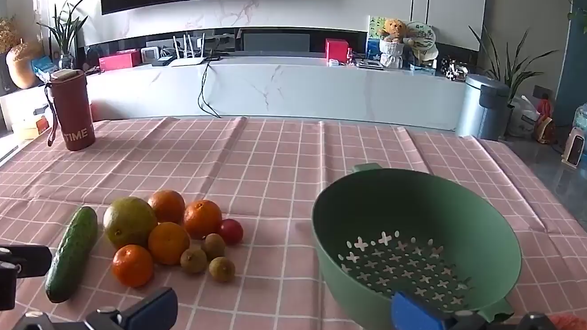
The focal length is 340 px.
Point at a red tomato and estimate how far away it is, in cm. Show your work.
Location: (230, 230)
Endpoints: (223, 220), (239, 242)
Apparent size = sqrt((239 - 223)^2 + (242 - 220)^2) = 27 px
Physical size: about 3.1 cm
Distance from the camera = focal length * physical size / apparent size = 340 * 3.1 / 27 = 39.0 cm
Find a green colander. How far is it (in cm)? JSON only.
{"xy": [416, 234], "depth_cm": 37.4}
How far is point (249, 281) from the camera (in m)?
0.33
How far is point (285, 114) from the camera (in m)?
1.85
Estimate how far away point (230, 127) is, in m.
0.66
